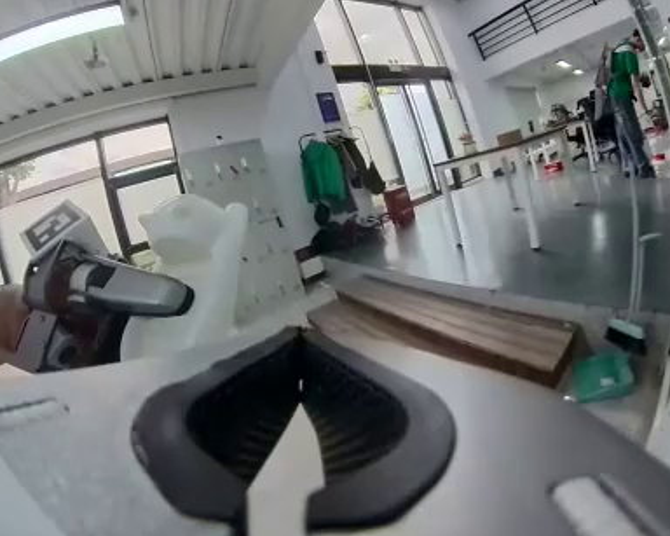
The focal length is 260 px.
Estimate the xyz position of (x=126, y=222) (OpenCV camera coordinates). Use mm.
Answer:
(-2308, -400, 2401)

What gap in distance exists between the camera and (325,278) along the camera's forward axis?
10.330 feet

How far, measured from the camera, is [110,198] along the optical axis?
222.1 cm

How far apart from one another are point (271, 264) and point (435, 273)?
1.514 metres

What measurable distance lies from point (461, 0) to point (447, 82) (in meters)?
2.488

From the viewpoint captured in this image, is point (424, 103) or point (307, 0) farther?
point (424, 103)

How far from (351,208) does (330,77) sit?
1.880m

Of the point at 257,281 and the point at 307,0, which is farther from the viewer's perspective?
the point at 257,281

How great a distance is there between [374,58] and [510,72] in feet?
11.664

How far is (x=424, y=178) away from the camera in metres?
4.462

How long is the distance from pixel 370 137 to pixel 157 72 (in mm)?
3105

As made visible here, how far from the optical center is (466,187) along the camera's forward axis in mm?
4793

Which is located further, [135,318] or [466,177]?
[466,177]

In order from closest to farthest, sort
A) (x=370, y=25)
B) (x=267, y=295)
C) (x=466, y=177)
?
(x=267, y=295) < (x=370, y=25) < (x=466, y=177)

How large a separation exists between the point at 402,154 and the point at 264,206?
282.4 cm

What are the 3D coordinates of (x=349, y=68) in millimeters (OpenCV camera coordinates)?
(313, -3070, 3409)

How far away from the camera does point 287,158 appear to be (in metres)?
2.902

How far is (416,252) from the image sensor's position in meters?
2.313

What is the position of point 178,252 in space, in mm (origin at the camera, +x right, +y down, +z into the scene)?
(-110, -7, 171)

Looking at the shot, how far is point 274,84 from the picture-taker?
266.9 cm

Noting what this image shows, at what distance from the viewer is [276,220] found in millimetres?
2529

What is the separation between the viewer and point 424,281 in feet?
5.866

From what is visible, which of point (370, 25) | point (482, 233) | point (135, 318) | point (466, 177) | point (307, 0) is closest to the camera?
point (135, 318)
